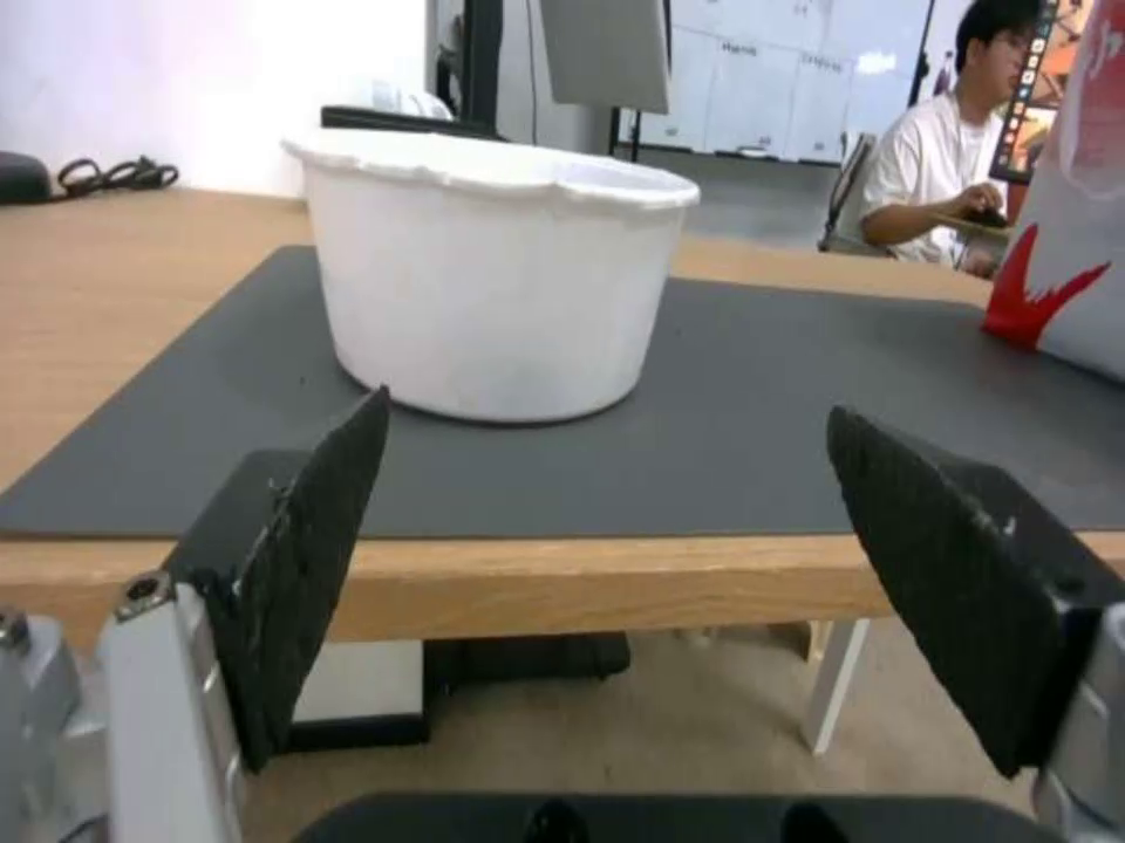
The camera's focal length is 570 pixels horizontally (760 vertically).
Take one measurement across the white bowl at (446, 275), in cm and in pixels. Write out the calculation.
Real size ≈ 18.5 cm
Edge pixels: (319, 260), (658, 302)
Size in pixels = √((658 - 319)² + (302 - 260)²) = 342 px
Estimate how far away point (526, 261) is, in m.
0.266
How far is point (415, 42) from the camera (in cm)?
75.8
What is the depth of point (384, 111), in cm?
67.5
